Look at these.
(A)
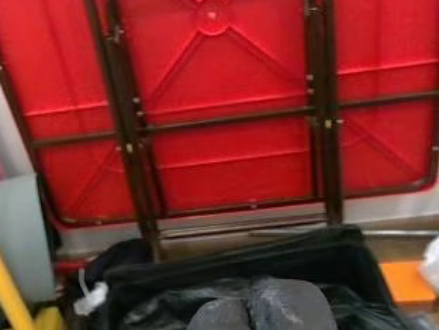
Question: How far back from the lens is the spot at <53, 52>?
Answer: approximately 112.2 cm

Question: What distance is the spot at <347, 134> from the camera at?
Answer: approximately 120.2 cm

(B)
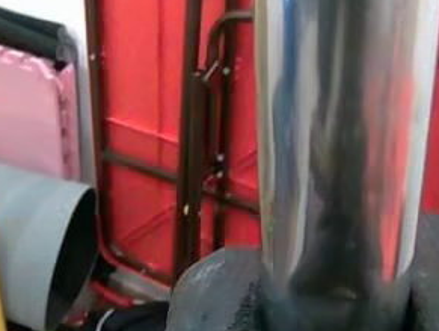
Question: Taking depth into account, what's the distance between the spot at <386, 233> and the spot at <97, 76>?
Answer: approximately 101.4 cm

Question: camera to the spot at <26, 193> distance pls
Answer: approximately 106.8 cm

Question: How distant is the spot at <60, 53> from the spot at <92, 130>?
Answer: approximately 16.7 cm

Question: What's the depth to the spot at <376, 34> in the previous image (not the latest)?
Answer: approximately 109.9 cm

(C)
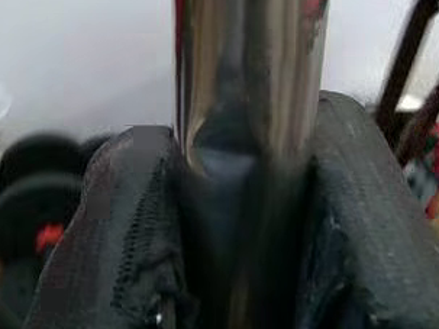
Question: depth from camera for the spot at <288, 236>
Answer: approximately 7.6 cm

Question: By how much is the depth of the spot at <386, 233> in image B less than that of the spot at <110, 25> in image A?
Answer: 97.9 cm

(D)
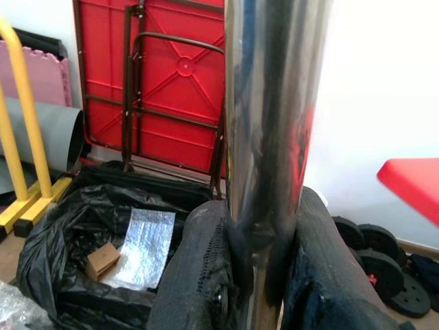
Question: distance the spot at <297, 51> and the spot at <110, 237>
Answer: approximately 100.6 cm

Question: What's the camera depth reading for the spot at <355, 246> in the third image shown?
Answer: approximately 6.4 cm

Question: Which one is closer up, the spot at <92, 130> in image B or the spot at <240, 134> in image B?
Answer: the spot at <240, 134> in image B

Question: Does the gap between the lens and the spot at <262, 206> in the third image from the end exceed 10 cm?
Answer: no

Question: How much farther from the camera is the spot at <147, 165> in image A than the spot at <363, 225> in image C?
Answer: 113.9 cm

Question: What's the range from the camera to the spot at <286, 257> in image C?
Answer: approximately 7.7 cm

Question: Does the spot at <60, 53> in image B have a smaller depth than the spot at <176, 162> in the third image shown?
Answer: no

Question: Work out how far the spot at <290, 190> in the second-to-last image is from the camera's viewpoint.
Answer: approximately 7.3 cm

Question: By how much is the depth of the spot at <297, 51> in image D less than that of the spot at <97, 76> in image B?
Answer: 97.1 cm

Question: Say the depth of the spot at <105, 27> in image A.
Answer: approximately 104.8 cm

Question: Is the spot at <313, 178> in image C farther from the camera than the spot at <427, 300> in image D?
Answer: no

